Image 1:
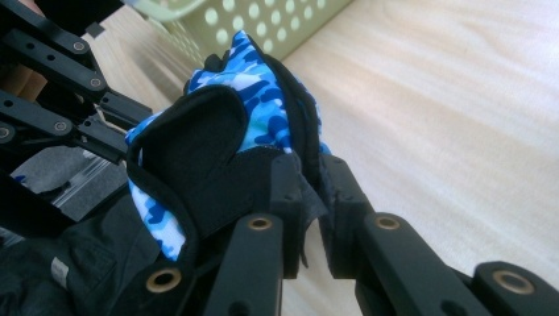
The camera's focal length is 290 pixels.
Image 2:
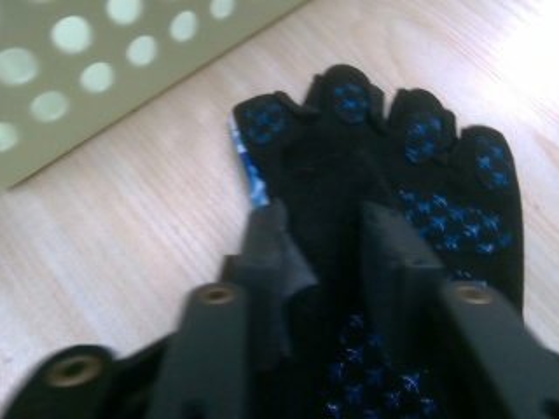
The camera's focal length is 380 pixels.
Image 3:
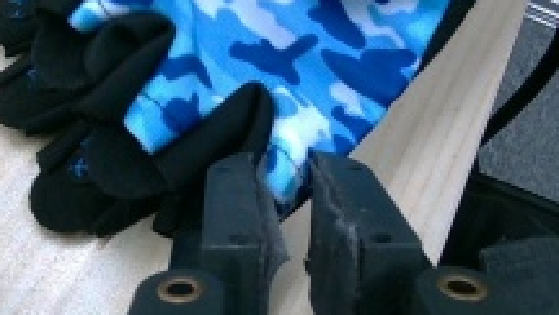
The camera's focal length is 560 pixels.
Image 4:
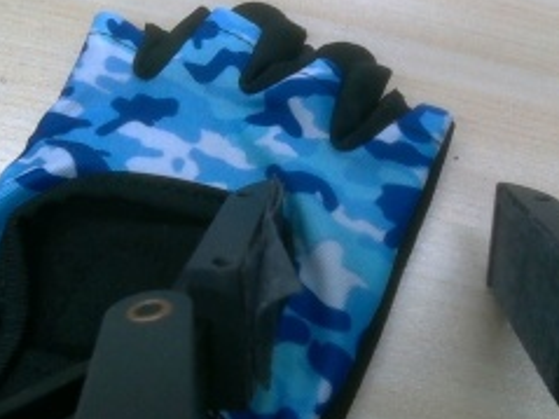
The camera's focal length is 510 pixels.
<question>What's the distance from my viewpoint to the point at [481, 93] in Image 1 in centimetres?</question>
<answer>Close to 17.0 cm.</answer>
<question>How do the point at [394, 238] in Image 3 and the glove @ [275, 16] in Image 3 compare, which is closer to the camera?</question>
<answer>Pretty sure it's the point at [394, 238] in Image 3.</answer>
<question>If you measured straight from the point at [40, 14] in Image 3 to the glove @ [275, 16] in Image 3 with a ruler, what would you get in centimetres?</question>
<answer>approx 4.5 cm</answer>
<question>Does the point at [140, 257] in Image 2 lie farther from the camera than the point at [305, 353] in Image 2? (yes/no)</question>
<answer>Yes</answer>
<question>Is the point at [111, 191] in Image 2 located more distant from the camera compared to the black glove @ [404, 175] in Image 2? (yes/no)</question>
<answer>Yes</answer>
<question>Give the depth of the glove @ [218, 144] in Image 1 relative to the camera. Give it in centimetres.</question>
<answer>Estimated at 10.0 cm.</answer>
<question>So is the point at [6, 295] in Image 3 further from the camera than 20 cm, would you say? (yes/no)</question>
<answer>No</answer>
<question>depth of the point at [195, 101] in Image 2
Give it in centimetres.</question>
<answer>It's about 13.3 cm away.</answer>
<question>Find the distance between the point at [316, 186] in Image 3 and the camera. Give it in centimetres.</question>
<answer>Maybe 9.0 cm.</answer>
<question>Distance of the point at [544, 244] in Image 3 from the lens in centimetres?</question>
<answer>Around 24.2 cm.</answer>
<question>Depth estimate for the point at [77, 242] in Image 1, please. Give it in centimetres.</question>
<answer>32.2 cm or so.</answer>
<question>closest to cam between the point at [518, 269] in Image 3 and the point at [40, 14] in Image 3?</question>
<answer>The point at [40, 14] in Image 3 is in front.</answer>
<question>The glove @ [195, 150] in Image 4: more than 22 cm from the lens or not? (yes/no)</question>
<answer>No</answer>
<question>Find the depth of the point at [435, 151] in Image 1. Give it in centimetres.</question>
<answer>The camera is 16.2 cm from the point at [435, 151] in Image 1.</answer>
